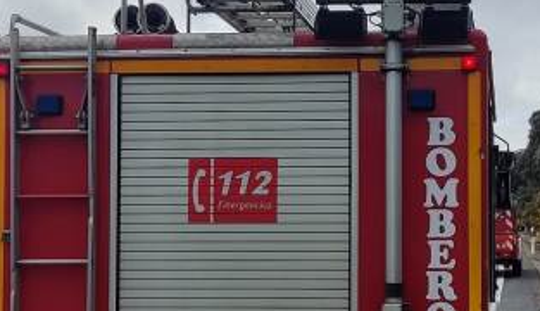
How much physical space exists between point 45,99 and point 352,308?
1755mm

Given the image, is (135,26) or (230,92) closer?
(230,92)

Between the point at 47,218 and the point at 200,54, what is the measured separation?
1.06 metres

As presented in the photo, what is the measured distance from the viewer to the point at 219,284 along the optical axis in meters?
4.57

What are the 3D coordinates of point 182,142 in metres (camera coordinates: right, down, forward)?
(-0.41, -0.06, 4.67)

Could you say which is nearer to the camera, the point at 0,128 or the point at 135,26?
the point at 0,128

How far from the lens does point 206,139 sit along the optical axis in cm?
464

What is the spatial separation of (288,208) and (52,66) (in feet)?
4.31

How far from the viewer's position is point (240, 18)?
6.10 metres

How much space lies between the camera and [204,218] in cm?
461

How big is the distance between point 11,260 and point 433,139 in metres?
2.05

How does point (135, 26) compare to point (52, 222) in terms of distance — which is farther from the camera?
point (135, 26)

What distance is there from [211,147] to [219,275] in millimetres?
599

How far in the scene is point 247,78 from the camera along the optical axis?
4.64 m

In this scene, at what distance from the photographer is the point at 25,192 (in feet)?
15.6

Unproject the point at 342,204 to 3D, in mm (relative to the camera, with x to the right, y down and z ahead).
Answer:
(335, 227, 4500)

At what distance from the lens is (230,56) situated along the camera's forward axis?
4632mm

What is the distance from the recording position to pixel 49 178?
15.6 ft

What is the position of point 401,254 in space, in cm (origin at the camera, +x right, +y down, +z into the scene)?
(59, 45, 436)

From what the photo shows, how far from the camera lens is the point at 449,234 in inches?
172

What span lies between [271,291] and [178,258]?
470 mm
